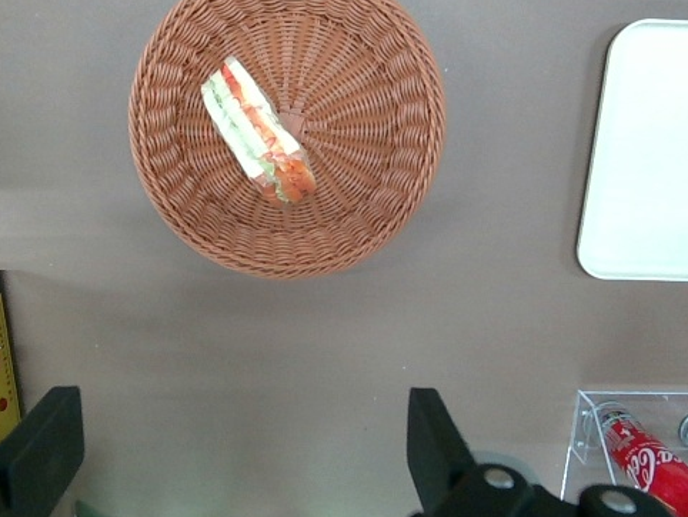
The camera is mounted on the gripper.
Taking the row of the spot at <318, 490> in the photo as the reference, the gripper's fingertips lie above it.
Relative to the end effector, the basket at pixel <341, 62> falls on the right.
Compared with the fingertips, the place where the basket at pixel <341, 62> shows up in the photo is higher.
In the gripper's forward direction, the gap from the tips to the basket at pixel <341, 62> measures 0.41 metres.
